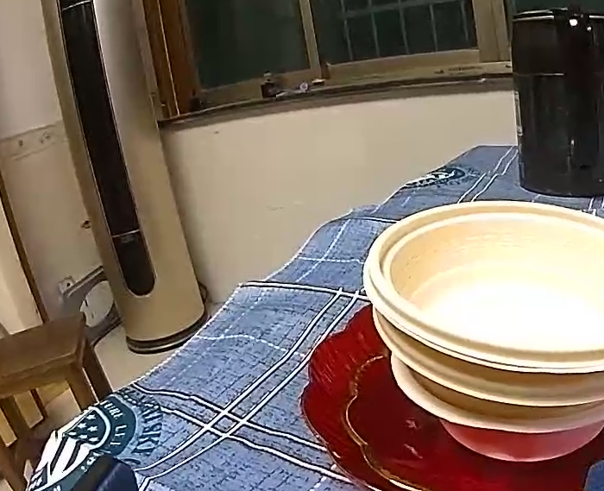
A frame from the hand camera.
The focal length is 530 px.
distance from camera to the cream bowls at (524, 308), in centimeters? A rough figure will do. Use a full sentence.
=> Measured from the camera, the cream bowls at (524, 308) is 27 centimeters away.
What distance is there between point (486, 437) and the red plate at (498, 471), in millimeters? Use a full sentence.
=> The red plate at (498, 471) lies at a distance from point (486, 437) of about 17 millimeters.
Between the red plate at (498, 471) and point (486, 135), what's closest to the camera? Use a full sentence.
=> Measured from the camera, the closer of the red plate at (498, 471) and point (486, 135) is the red plate at (498, 471).
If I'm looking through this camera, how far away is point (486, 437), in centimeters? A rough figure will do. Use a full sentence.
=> The estimated depth of point (486, 437) from the camera is 21 centimeters.
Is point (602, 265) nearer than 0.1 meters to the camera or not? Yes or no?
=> no
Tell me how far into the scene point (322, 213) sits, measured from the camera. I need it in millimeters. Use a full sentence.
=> Relative to the camera, point (322, 213) sits at a depth of 1980 millimeters.
